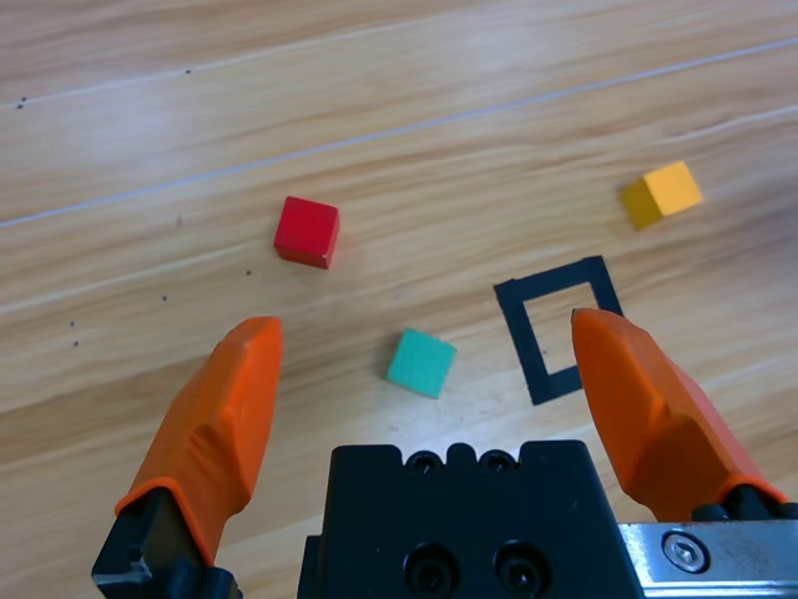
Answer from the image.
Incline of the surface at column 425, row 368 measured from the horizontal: 1°
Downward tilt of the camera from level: 78°
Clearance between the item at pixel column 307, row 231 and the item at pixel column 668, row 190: 10 inches
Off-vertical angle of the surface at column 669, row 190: 89°
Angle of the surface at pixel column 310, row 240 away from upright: 89°
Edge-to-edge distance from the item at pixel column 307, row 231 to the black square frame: 5 inches
